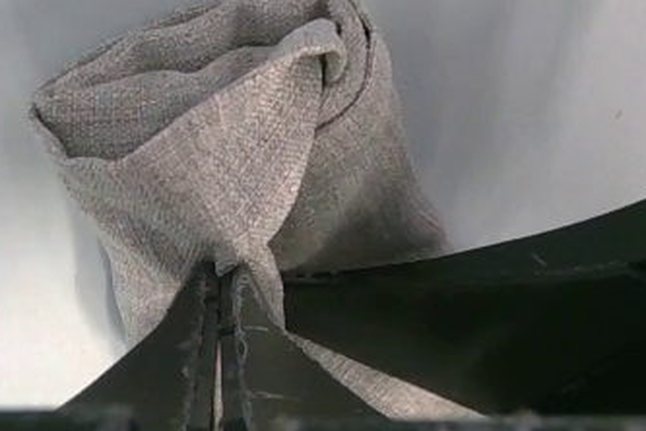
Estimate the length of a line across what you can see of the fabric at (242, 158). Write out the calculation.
Actual size ≈ 6.8 cm
Opposite edges: (94, 218), (394, 97)
Apparent size = sqrt((394 - 94)^2 + (218 - 97)^2) = 323 px
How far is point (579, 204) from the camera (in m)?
0.252
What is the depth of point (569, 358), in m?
0.164
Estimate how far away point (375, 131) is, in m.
0.163
